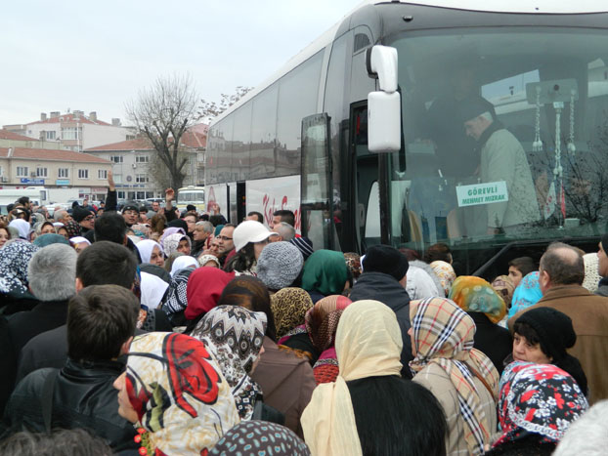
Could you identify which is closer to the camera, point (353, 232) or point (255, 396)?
point (255, 396)

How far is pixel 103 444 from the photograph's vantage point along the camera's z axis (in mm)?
1575

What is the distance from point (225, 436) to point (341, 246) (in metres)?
5.69

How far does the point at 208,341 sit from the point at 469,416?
4.27ft

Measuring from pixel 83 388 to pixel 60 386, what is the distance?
11cm

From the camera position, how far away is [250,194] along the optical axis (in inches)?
532

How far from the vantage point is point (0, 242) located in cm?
918

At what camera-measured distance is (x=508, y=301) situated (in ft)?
18.5

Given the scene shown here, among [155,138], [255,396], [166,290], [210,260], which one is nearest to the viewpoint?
[255,396]

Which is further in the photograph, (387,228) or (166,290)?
(387,228)

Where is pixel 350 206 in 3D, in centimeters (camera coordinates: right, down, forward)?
(54, -25, 755)

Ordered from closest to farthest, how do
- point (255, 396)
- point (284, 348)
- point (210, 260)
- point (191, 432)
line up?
point (191, 432) < point (255, 396) < point (284, 348) < point (210, 260)

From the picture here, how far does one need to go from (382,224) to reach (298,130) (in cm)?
391

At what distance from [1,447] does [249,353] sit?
165cm

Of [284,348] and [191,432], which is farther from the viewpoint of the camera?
[284,348]

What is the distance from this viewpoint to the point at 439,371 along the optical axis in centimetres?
314

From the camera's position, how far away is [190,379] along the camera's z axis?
7.46 ft

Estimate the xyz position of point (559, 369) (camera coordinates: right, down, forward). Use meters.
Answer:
(1.14, 0.63, 2.91)

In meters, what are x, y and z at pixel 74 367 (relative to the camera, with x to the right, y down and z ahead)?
(-0.97, 0.59, 2.73)

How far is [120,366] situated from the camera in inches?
109

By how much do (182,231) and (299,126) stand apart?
95.0 inches

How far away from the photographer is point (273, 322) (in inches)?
148

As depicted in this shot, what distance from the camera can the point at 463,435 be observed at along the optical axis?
308 cm
